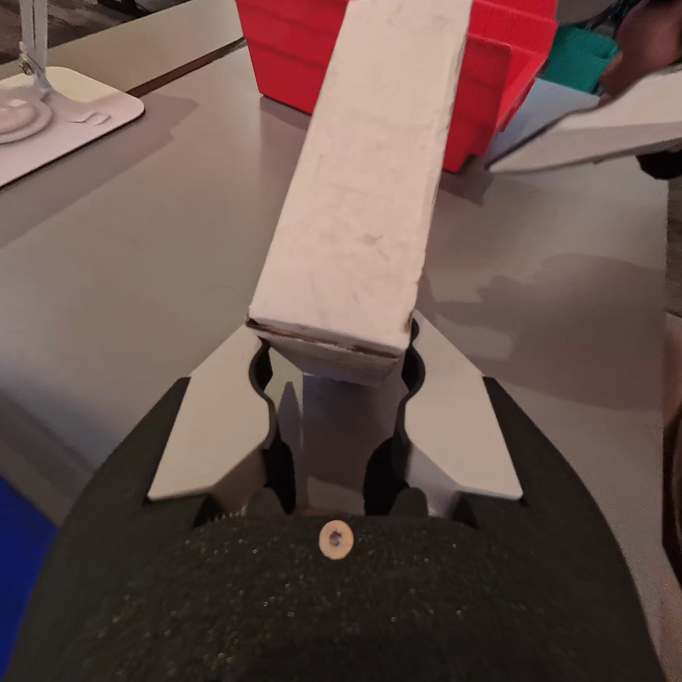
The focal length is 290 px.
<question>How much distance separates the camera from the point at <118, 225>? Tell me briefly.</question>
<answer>The camera depth at the point at <118, 225> is 0.242m.</answer>
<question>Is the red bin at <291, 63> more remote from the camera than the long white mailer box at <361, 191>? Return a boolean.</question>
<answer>true</answer>
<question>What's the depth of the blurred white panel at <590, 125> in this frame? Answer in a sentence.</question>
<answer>The camera's distance to the blurred white panel at <590, 125> comes out to 0.103m.</answer>
